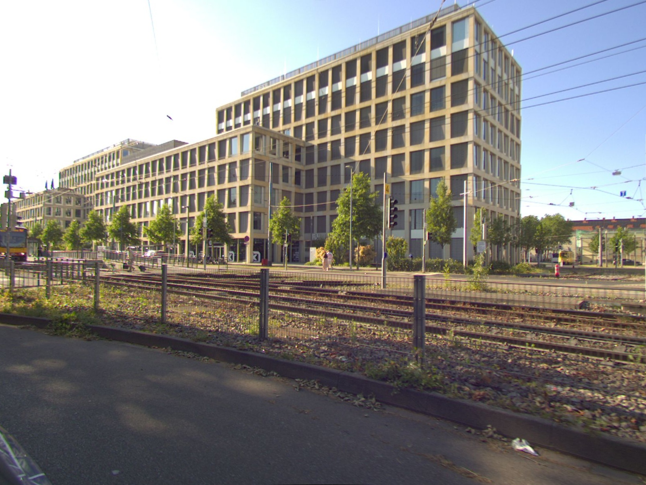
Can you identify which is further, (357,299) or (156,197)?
(156,197)

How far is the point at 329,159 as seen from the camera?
2425 inches

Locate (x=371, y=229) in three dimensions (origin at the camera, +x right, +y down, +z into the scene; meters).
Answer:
(4.36, -1.13, 36.21)

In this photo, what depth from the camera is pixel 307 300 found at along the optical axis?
1174cm

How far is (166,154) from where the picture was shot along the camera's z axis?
72740 mm

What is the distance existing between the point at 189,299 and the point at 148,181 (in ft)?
237

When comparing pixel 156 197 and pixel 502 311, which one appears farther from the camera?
pixel 156 197

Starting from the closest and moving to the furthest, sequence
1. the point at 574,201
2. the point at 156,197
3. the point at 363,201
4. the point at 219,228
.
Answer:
1. the point at 574,201
2. the point at 363,201
3. the point at 219,228
4. the point at 156,197

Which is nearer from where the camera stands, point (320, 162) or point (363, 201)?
point (363, 201)

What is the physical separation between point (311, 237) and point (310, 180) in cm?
892

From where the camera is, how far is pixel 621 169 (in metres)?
27.8

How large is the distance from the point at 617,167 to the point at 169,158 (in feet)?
218

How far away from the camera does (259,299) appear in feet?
35.7

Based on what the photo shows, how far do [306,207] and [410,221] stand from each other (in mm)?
18950

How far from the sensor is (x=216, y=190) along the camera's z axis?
6221 centimetres

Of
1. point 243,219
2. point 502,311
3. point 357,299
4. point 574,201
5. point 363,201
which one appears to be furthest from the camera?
point 243,219

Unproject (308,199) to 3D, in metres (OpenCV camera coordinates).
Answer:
(-2.37, -6.63, 64.63)

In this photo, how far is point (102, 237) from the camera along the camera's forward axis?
76229 millimetres

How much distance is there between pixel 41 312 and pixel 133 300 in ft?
11.2

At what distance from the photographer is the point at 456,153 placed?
1917 inches

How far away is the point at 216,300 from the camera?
11851 mm

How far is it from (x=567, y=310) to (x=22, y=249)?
39.5 metres

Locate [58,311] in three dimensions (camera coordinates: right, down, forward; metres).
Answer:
(-5.56, 1.40, 8.47)
